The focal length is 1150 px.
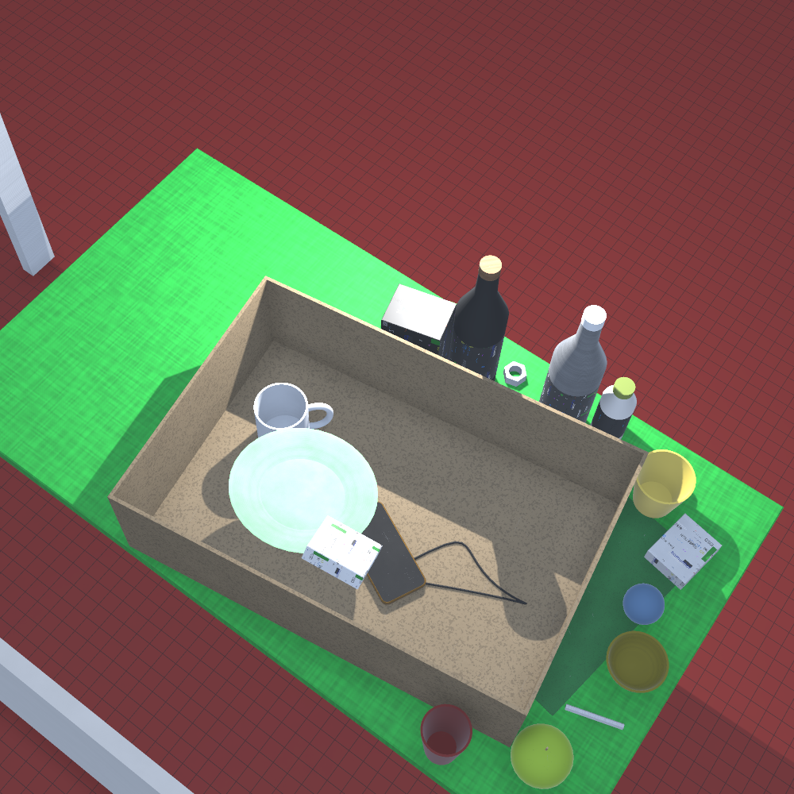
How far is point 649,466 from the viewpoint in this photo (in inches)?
66.24

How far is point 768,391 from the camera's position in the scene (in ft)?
8.669

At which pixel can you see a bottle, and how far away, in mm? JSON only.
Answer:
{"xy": [480, 322], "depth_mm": 1605}

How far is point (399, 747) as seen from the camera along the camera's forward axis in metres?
1.519

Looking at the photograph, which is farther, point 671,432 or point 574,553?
point 671,432

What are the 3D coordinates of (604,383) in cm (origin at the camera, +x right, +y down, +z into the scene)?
(47.6, -3.2, 263.8)

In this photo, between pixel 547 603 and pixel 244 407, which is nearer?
pixel 547 603

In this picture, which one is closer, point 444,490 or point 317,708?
point 444,490

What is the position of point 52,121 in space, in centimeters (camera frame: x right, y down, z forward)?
(-88.7, -70.9, 296.3)

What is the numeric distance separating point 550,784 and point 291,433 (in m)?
0.583

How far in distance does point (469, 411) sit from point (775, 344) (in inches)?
50.77

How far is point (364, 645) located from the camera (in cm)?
146.8

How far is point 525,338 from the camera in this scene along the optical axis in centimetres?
268.9

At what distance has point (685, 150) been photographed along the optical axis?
2989mm

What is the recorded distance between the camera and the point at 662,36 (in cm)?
319.0

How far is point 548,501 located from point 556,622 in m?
0.185

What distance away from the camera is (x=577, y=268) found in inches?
109.95

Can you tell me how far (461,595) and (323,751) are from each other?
0.755m
